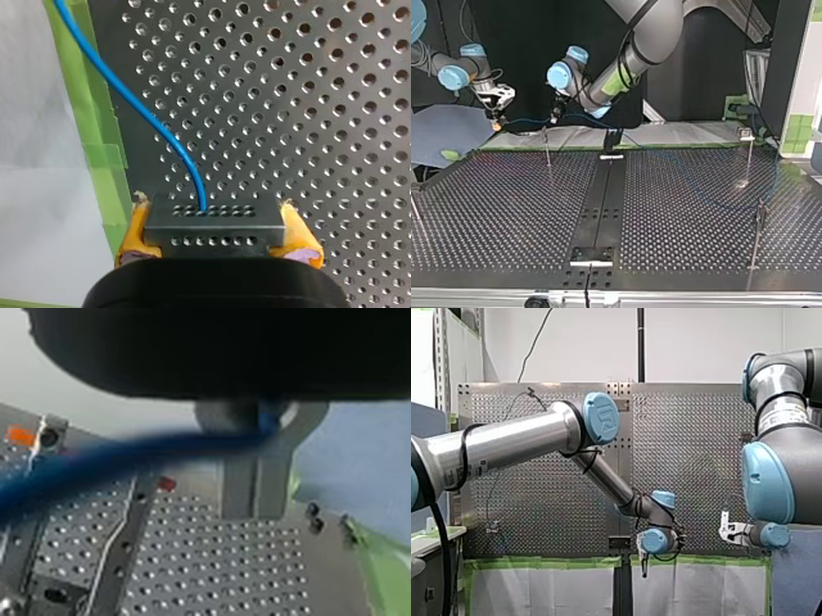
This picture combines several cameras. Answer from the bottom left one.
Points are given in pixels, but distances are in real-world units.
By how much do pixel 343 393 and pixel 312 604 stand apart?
1.426ft

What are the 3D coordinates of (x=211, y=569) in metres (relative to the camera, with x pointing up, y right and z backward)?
(-0.069, 0.004, -0.510)

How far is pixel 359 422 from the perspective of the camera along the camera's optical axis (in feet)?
2.95

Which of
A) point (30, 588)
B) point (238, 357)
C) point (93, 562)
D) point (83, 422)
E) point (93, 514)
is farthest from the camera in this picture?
point (83, 422)

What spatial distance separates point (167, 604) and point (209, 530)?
0.384 ft

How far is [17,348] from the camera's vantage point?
43.82 inches

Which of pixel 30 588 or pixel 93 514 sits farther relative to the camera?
pixel 93 514

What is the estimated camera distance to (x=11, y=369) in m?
1.12

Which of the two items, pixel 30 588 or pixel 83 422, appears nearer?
pixel 30 588

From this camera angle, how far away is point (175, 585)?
1.557 feet

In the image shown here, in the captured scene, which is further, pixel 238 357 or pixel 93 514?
pixel 93 514

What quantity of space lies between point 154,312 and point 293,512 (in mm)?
575

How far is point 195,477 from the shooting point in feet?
2.13

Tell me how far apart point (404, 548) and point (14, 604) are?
0.53 m

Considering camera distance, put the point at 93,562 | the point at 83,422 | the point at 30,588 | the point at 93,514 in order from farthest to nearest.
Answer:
the point at 83,422
the point at 93,514
the point at 93,562
the point at 30,588

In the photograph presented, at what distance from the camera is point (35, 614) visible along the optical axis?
0.643 feet

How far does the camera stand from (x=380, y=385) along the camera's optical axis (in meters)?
0.09

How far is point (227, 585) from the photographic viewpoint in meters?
0.50

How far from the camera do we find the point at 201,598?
0.47 meters

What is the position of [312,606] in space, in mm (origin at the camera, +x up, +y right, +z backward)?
(-91, 67, -506)

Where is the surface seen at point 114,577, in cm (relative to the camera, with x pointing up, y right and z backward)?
(-2.8, -2.2, -19.2)
